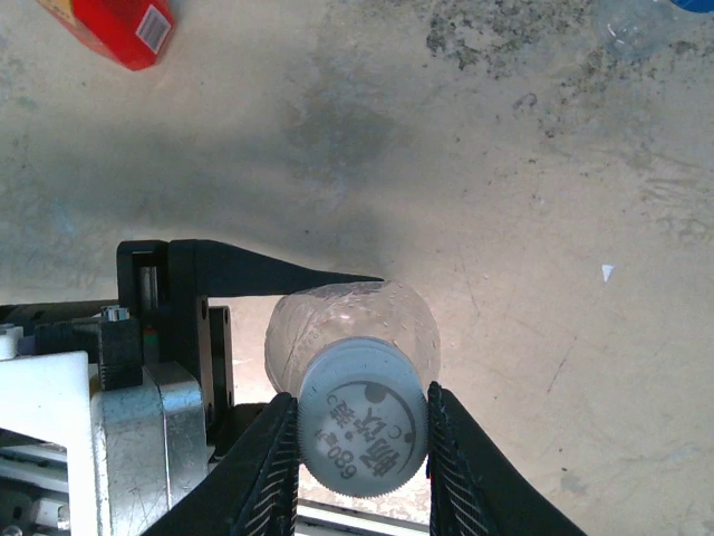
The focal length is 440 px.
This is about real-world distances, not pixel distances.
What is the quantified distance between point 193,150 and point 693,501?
497mm

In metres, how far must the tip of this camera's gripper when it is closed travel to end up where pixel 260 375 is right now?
0.274

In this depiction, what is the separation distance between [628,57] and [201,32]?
0.345m

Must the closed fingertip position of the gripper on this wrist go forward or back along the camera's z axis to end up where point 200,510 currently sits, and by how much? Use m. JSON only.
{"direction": "back", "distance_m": 0.039}

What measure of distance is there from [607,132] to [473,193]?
0.392ft

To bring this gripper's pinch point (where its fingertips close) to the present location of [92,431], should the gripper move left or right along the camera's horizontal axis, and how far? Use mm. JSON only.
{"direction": "left", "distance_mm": 63}

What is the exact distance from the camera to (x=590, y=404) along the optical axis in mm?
353

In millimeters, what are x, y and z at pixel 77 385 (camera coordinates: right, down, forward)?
(-64, 28, 99)

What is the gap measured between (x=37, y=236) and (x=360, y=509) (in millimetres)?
345

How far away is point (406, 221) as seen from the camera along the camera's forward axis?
351mm

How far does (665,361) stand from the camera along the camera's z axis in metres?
0.353

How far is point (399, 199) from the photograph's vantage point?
35.1 cm

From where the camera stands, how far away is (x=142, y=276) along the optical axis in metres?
0.156

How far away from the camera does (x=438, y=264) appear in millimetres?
352

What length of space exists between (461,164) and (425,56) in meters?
0.092

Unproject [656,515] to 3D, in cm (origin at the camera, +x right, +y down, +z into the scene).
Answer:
(24.5, 20.4, 35.4)

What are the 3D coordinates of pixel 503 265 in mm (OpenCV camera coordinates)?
(118, 0, 352)

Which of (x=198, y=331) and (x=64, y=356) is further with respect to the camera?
(x=198, y=331)

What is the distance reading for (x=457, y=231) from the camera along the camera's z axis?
0.351m

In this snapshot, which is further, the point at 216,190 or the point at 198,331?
the point at 216,190

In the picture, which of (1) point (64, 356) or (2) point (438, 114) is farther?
(2) point (438, 114)

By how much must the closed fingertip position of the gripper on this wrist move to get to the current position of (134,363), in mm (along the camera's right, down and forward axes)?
(-57, -8, 13)

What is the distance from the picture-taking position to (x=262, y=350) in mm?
352

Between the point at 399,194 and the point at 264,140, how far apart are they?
11.7cm

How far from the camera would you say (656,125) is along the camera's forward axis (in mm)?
350

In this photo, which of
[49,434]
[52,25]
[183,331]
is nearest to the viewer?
[49,434]

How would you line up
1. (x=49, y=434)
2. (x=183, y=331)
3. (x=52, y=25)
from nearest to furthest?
1. (x=49, y=434)
2. (x=183, y=331)
3. (x=52, y=25)
